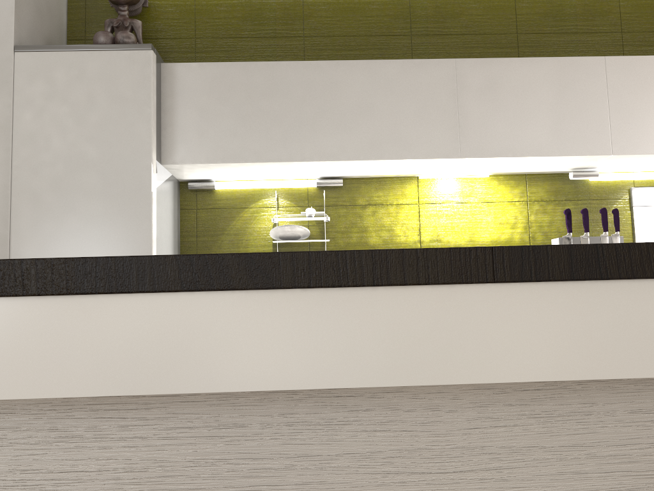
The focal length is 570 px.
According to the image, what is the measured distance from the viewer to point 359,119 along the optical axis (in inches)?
93.0

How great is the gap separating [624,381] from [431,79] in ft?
5.46

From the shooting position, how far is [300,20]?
2.74 m

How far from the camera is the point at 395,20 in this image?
276cm

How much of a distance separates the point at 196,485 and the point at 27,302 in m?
0.43

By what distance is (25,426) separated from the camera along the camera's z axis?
0.98 meters

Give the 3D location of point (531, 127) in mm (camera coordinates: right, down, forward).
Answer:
(861, -495, 2381)

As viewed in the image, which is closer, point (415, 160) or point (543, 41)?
point (415, 160)

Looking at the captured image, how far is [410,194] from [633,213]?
106 centimetres

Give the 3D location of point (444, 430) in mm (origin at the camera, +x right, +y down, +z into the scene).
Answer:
(208, 326, 1000)

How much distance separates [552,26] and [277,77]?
143 centimetres

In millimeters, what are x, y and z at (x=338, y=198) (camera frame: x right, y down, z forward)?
(56, -221, 2666)

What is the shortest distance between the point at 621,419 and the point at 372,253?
58 cm

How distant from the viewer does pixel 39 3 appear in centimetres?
243

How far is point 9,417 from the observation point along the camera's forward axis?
3.21 ft

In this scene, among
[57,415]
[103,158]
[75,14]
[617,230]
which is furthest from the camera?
[75,14]

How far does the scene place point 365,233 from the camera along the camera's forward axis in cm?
266

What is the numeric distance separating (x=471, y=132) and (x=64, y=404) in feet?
6.23

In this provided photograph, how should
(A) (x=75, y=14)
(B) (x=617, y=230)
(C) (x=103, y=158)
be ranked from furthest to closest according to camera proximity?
1. (A) (x=75, y=14)
2. (B) (x=617, y=230)
3. (C) (x=103, y=158)

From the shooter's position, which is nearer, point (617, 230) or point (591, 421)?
point (591, 421)

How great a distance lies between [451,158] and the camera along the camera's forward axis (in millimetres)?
2357

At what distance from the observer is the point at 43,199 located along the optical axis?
2.16m

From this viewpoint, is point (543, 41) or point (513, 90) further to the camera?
point (543, 41)
